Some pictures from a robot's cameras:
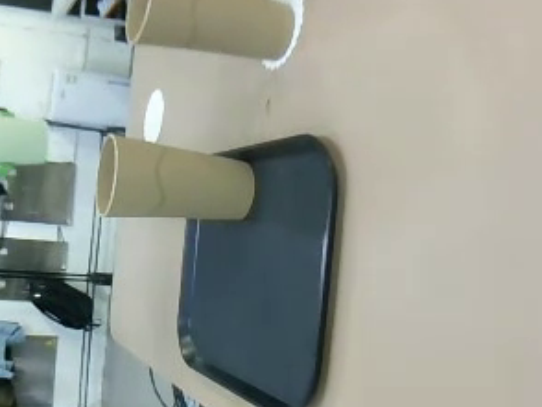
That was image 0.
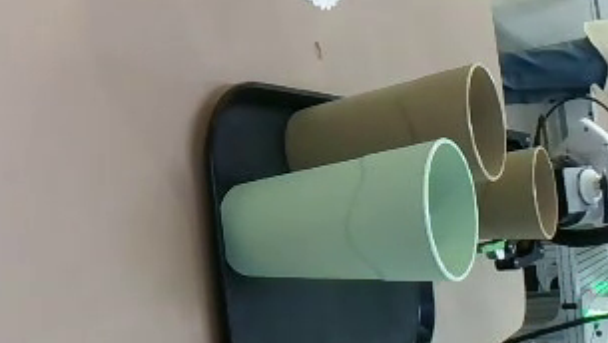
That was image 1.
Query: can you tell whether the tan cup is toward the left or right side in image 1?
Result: Right.
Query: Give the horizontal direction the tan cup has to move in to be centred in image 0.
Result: Right.
